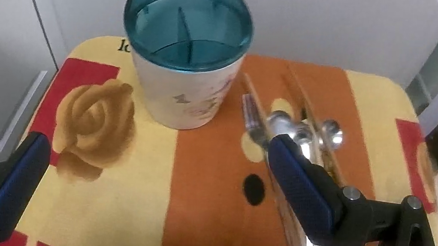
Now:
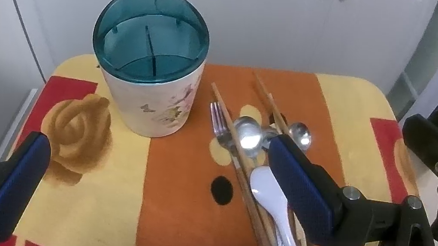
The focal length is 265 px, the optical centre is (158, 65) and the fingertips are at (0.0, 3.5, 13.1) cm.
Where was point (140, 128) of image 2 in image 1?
[167, 119]
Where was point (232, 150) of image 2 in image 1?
[265, 146]
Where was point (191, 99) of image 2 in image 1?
[227, 90]
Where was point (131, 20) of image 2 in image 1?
[163, 0]
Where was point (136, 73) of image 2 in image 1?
[173, 59]
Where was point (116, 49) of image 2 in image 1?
[147, 31]
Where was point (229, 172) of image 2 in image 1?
[261, 170]
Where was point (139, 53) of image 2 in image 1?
[173, 37]
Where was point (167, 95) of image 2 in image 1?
[206, 85]
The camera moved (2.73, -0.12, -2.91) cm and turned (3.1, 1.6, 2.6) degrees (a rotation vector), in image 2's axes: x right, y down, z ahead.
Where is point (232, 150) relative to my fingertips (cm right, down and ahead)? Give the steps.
In image 1: (265, 146)
Lens distortion: too large to triangulate
Estimated depth ≈ 29.9 cm
Right of the camera ≈ 8.9 cm
Down from the camera ≈ 10.3 cm
Offset = (right, down, depth) - fingertips = (8.9, 10.3, 29.9) - (0.0, 3.5, 13.1) = (8.9, 6.8, 16.8) cm
Between the fingers? no
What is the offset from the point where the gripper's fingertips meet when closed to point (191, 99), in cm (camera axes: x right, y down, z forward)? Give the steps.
In image 1: (227, 90)
Lens distortion: small
With the camera's turn undone = (227, 90) rotated by (-3.1, -1.6, -2.6) degrees = (221, 101)
Parallax in x = 221 - 191 = 30 px
Pixels from centre = 221 - 158 = 63 px
Depth = (focal length * move right - pixels from centre * move ahead) / parallax = (265 * 2.73 - 63 * (-2.91)) / 30 = (723.45 - (-183.33)) / 30 = 906.78 / 30 = 30.2 cm
Right of the camera = (x - centre x) * depth / focal length = (191 - 158) * 30.2 / 265 = 3.8 cm
Down from the camera = (y - centre y) * depth / focal length = (99 - 65) * 30.2 / 265 = 3.9 cm
Offset = (right, down, depth) - fingertips = (3.8, 3.9, 30.2) - (0.0, 3.5, 13.1) = (3.8, 0.4, 17.1) cm
Between the fingers? no
